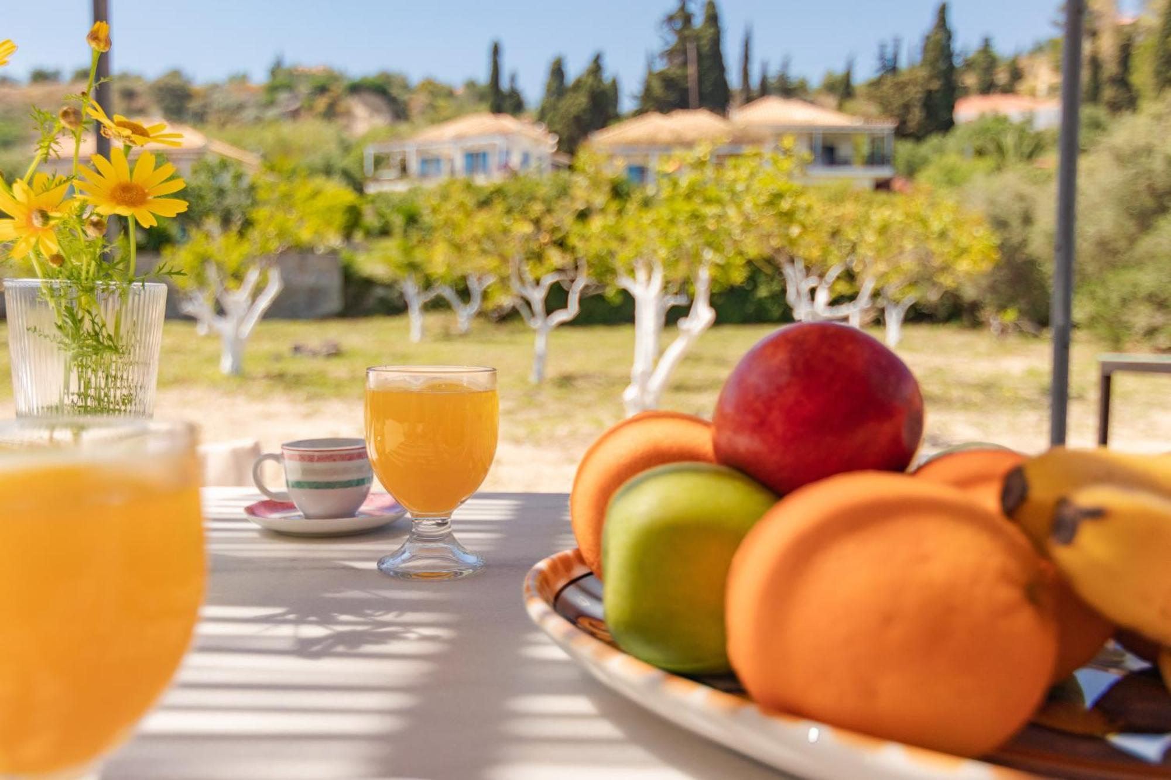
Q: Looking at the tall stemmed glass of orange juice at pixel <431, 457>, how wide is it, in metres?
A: about 0.074 m
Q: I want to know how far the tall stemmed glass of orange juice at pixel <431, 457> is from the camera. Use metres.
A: about 0.918 m
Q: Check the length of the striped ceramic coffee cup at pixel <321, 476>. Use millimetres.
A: about 80 mm
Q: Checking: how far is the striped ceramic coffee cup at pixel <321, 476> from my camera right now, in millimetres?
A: about 1023 mm
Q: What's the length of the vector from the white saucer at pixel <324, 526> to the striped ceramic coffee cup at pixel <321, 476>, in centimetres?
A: about 3.3 cm
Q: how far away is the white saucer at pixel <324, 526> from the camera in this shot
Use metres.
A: about 1.019 m
